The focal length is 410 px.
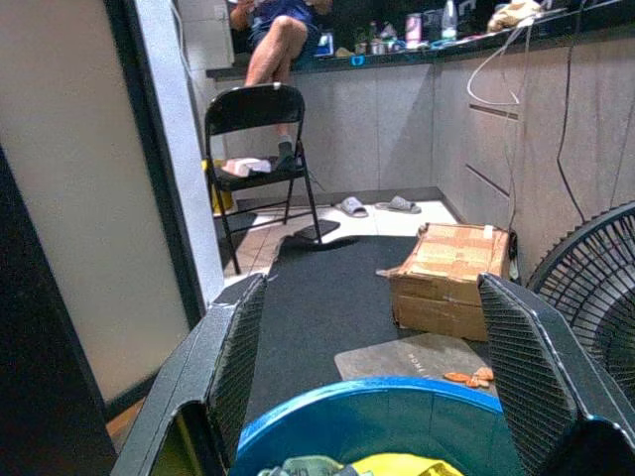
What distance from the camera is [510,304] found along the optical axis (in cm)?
9.4

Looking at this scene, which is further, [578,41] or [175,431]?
[578,41]

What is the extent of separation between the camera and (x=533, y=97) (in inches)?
42.84

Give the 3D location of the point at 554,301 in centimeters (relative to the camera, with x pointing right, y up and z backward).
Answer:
(24.1, -6.7, -41.9)

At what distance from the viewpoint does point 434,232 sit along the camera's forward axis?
130.2 centimetres

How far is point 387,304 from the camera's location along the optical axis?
51.60 inches

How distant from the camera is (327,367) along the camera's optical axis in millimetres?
1066

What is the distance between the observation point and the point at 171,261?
102.3cm

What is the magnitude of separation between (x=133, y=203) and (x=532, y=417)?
3.202 feet

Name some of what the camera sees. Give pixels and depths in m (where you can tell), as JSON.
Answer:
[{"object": "seated person", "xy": [283, 30], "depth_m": 1.619}, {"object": "folding chair", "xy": [259, 139]}]

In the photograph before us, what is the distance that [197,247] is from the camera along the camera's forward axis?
111.7 centimetres

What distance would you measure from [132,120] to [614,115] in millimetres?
1001

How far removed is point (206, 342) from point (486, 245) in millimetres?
1234

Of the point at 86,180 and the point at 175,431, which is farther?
the point at 86,180

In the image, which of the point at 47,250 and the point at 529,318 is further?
the point at 47,250

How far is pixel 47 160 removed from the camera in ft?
2.564

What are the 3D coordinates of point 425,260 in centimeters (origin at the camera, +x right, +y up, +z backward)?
(29.9, -6.6, -117.2)

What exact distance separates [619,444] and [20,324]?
0.335 meters
